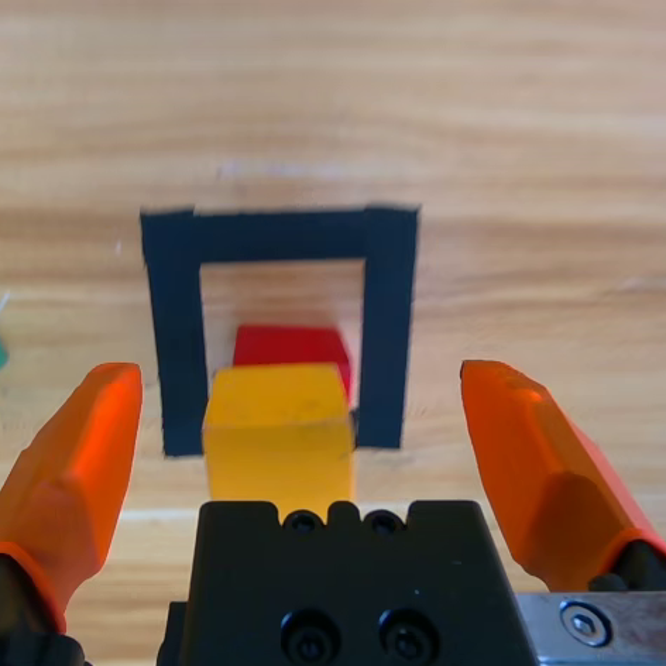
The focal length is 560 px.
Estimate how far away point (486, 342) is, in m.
0.223
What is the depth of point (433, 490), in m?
0.247
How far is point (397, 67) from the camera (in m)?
0.187
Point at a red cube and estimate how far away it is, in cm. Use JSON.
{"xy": [263, 344], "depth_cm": 20.4}
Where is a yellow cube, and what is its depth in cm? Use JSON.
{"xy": [275, 429], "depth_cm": 14.4}
